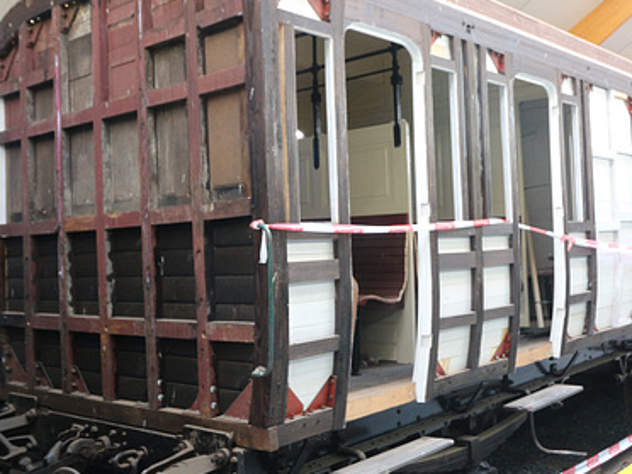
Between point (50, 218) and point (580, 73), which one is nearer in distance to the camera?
point (50, 218)

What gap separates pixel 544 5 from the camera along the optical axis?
13.4 metres

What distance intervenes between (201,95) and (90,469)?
205cm

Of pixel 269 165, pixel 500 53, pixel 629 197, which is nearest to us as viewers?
pixel 269 165

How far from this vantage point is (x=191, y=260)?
11.5 feet

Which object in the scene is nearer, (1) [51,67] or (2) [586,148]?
(1) [51,67]

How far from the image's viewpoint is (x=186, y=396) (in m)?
3.57

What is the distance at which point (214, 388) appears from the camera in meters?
3.41

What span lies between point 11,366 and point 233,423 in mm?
1996

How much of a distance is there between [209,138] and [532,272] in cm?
359

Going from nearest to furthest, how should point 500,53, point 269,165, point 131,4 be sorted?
point 269,165 → point 131,4 → point 500,53

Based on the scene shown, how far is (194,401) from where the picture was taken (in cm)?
352

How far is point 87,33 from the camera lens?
4.11 meters

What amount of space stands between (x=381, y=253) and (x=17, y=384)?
7.29 ft

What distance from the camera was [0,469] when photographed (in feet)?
14.0

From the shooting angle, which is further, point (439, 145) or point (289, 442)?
point (439, 145)

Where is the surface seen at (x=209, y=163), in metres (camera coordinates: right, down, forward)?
(-0.45, -0.32, 3.43)

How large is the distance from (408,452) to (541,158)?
340 cm

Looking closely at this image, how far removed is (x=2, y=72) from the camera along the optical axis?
4.73m

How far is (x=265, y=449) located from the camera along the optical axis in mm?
3159

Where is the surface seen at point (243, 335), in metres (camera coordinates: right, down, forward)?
(-0.29, 0.40, 3.24)

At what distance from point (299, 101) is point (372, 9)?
2.44 meters

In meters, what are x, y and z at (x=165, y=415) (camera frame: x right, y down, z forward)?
(-0.66, 0.79, 3.58)
